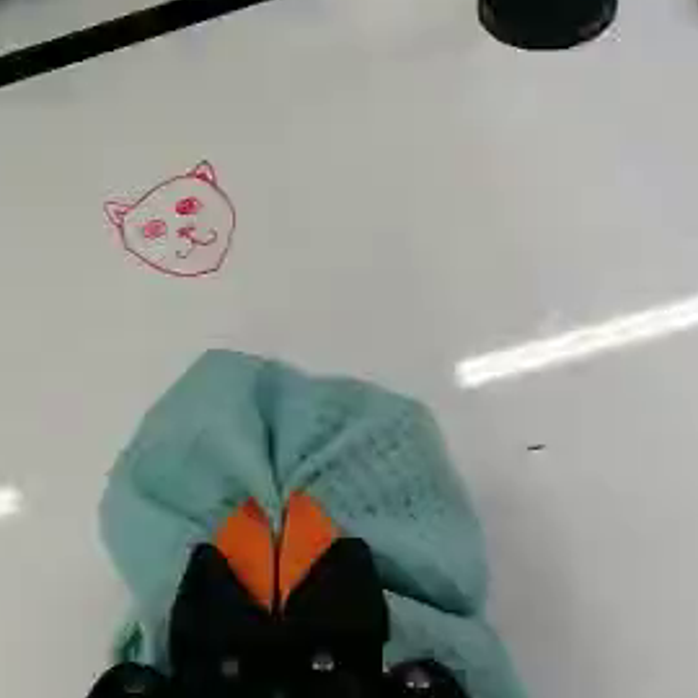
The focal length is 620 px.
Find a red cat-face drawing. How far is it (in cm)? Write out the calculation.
Position in the image: (177, 226)
Edges: (130, 250), (230, 207)
Apparent span = sqrt((230 - 130)^2 + (250 - 207)^2) = 109 px
Real span ≈ 6.9 cm
Distance = focal length * real span / apparent span = 620 * 6.9 / 109 = 39.2 cm
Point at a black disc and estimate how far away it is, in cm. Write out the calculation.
Position in the image: (539, 3)
Edges: (479, 5), (616, 5)
Apparent span = 616 - 479 = 137 px
Real span ≈ 9.0 cm
Distance = focal length * real span / apparent span = 620 * 9.0 / 137 = 40.7 cm
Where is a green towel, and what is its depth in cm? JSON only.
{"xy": [244, 430], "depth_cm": 17.9}
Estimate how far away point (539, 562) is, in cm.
28.3
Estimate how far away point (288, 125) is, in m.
0.41
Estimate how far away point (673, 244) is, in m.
0.34
